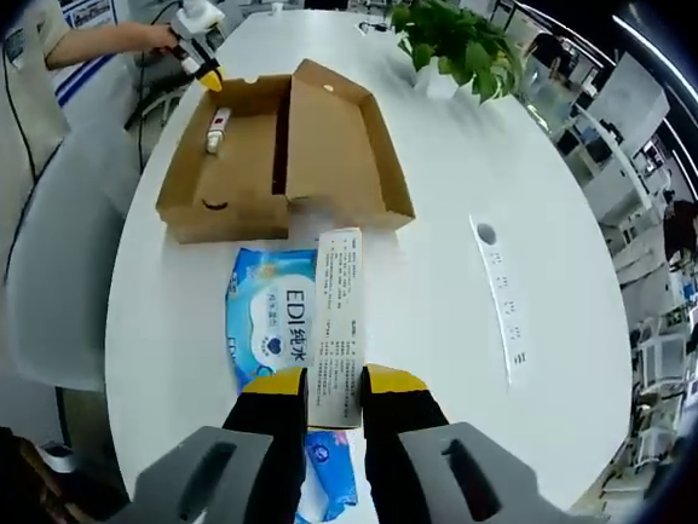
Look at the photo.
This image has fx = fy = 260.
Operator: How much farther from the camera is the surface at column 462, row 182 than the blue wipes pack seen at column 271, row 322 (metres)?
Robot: 0.184 meters.
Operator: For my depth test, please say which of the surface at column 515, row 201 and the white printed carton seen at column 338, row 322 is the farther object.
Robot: The surface at column 515, row 201.
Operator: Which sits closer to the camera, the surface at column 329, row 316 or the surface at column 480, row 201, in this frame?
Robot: The surface at column 329, row 316.
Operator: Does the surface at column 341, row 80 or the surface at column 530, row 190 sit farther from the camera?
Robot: The surface at column 530, row 190.
